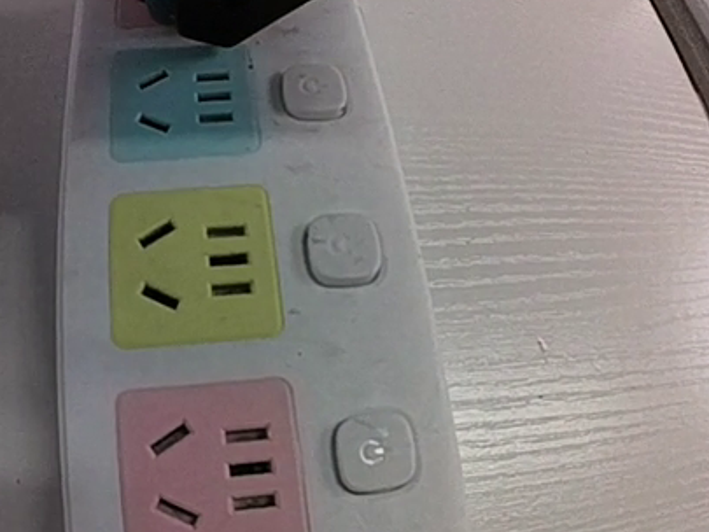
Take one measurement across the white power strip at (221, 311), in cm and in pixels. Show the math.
Actual span ≈ 7.4 cm
Endpoints: (60, 320), (427, 301)
Span in pixels = √((427 − 60)² + (320 − 301)²) = 367 px
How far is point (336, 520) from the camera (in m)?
0.104
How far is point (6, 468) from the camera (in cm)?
13.0
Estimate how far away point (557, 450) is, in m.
0.144
